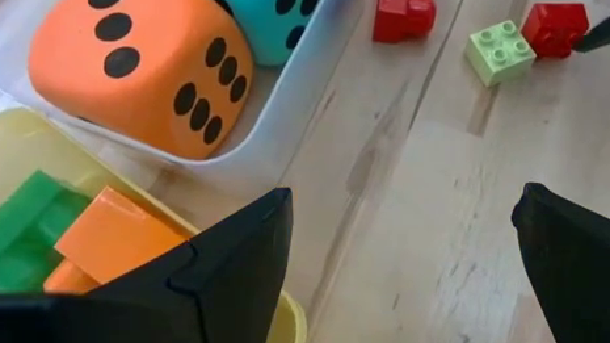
To help a person at the camera spot the orange die at column 141, row 61, should I tell them it's left or right of the small red block at column 554, row 30? Format: JSON
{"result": "left"}
Coming at the larger red block at column 406, row 11 from the side opposite the orange die at column 141, row 61: is that the right or left in the camera image? Format: JSON
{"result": "right"}
To reach the green block at column 499, row 51 starting at the larger red block at column 406, row 11, which would be the wrong way to move in the image, right or left? Format: JSON
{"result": "left"}
To grab the small red block at column 554, row 30, should the gripper move toward the right or left side of the image? Format: JSON
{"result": "right"}
If the green block at column 499, row 51 gets towed away from the middle of the image, which side goes last, left or right? Format: JSON
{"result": "left"}
